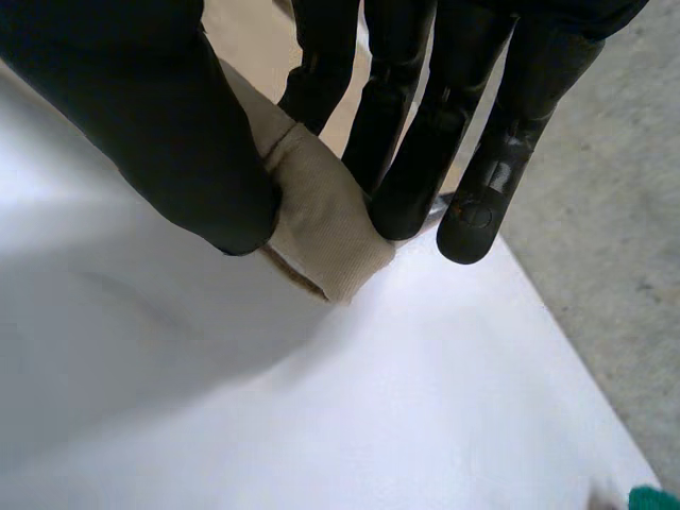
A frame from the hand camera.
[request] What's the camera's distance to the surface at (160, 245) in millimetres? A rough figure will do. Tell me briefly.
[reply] Somewhere near 160 millimeters.
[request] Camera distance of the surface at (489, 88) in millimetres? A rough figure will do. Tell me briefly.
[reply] 541 millimeters or so.
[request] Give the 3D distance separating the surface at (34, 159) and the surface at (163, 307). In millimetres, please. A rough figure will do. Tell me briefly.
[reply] Close to 66 millimeters.
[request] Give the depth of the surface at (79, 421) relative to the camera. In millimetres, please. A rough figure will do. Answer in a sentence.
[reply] I'd say 113 millimeters.
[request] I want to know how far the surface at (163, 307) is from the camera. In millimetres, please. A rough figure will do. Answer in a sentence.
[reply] The surface at (163, 307) sits about 147 millimeters away.
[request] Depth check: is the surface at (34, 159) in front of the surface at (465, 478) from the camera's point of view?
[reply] yes
